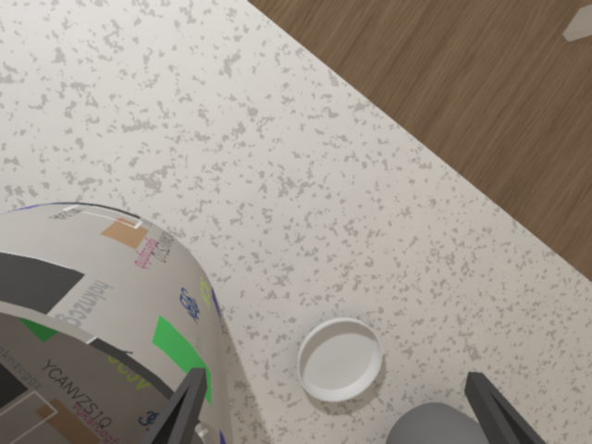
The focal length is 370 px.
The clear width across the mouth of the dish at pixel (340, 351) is 0.068 m.
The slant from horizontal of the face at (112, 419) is 0 degrees.
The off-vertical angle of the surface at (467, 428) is 6 degrees.
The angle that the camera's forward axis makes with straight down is 17 degrees.
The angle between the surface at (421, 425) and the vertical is 11 degrees.
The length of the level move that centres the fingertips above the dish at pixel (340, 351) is 0.115 m.
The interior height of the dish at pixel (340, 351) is 0.009 m.
